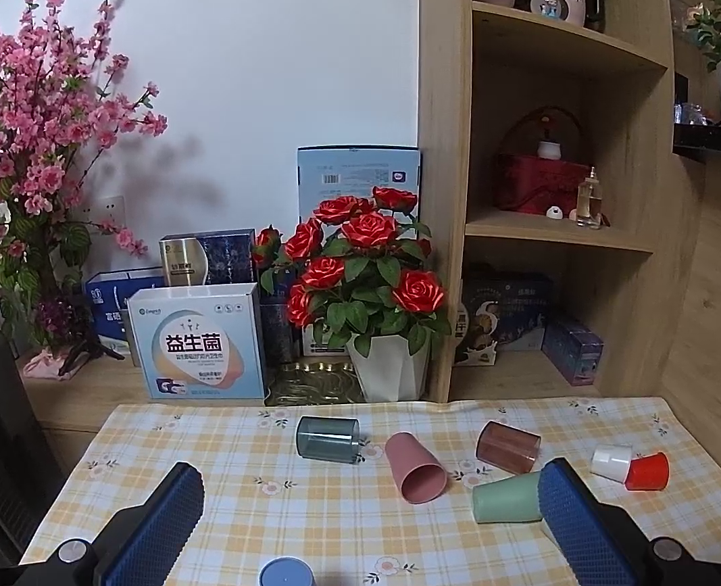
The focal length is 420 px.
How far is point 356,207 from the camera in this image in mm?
628

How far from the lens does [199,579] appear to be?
381 mm

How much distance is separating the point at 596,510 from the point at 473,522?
1.586ft

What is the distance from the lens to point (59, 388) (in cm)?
81.8

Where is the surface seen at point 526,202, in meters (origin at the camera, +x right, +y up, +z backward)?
(0.344, 0.197, -0.813)

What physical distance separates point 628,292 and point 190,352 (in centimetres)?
89.3

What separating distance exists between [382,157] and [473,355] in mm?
487

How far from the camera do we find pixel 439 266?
2.299ft

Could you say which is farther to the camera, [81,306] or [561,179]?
[81,306]

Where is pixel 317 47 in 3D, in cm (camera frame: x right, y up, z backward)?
(-10.0, 56.9, -83.8)

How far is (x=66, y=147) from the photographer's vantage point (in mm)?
744

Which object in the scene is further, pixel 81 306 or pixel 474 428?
pixel 81 306

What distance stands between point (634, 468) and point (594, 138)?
717 mm

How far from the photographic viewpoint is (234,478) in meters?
0.56

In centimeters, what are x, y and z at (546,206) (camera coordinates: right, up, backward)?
(38.3, 18.9, -79.6)

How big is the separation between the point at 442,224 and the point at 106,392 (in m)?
0.81

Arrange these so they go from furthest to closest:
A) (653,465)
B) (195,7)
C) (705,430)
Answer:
(195,7)
(705,430)
(653,465)

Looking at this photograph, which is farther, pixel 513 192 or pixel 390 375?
pixel 513 192

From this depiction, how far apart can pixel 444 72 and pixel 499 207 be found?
328 mm

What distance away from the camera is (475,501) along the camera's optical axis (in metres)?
0.47

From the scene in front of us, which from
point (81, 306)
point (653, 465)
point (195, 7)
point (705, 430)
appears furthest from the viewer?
point (81, 306)

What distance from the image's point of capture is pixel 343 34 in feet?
2.72

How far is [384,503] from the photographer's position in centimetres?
52.0
